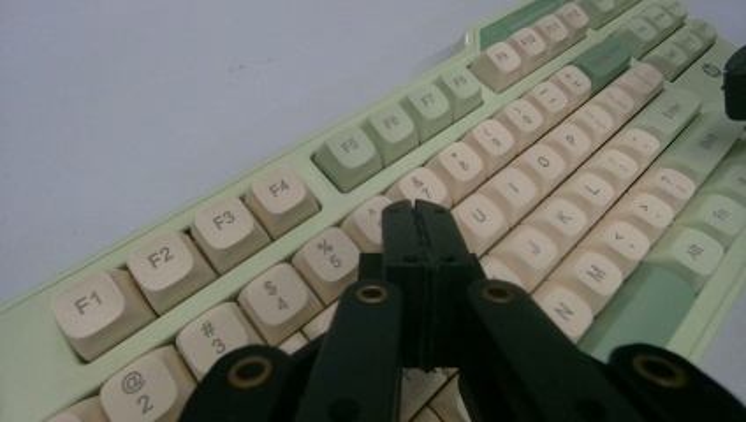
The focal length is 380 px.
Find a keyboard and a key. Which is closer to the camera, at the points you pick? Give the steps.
Keyboard: pixel (563, 136), depth: about 15.1 cm
Key: pixel (102, 312), depth: about 9.6 cm
Comparison: 9.6 < 15.1
Closer to the camera: key
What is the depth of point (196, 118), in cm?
18.4
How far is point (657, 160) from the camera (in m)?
0.157
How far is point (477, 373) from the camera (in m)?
0.067
